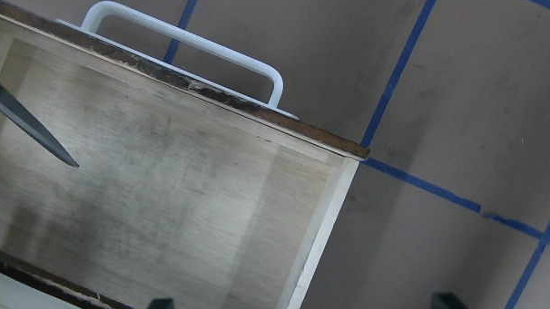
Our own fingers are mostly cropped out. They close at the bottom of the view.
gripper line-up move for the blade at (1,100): Left 0.18 metres / up 0.08 metres
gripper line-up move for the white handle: Left 0.15 metres / up 0.15 metres
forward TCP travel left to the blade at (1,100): 0.11 metres
